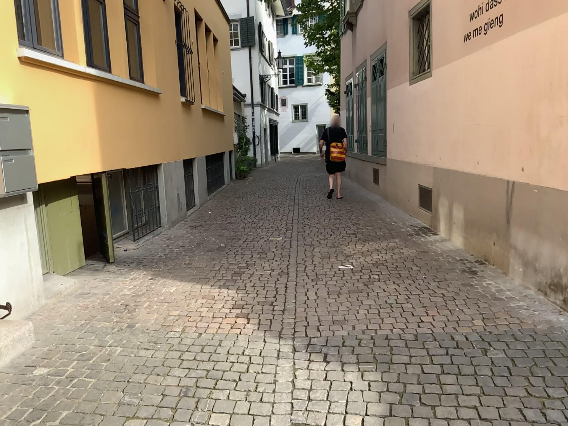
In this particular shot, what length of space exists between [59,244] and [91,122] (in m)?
1.26

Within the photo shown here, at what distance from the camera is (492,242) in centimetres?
475

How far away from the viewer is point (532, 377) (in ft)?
8.94

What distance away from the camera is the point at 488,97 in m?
4.76

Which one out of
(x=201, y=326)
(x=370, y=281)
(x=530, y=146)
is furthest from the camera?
(x=370, y=281)

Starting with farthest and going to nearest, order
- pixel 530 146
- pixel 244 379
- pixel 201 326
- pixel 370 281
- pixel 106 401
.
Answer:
pixel 370 281 → pixel 530 146 → pixel 201 326 → pixel 244 379 → pixel 106 401

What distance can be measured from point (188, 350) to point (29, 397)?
99cm

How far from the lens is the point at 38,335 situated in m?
3.37

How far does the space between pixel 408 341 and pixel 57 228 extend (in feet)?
10.4

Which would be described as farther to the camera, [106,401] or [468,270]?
[468,270]

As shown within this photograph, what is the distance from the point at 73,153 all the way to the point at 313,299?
267cm

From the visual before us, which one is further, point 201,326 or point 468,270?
point 468,270

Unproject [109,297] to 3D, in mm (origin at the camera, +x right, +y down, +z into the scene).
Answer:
(-1523, 751, 4203)

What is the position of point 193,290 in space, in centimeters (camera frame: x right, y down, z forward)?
(-82, 74, 449)

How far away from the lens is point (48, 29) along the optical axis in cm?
396

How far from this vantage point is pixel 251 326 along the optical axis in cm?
367

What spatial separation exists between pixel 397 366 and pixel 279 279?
6.69ft

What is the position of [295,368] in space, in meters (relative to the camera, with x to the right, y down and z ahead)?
(0.10, 0.99, 2.99)

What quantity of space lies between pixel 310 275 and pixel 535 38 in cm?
294

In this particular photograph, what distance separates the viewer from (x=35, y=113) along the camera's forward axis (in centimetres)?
400

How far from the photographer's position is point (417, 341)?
129 inches

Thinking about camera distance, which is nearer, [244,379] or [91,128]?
[244,379]

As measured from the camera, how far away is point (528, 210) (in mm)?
3982
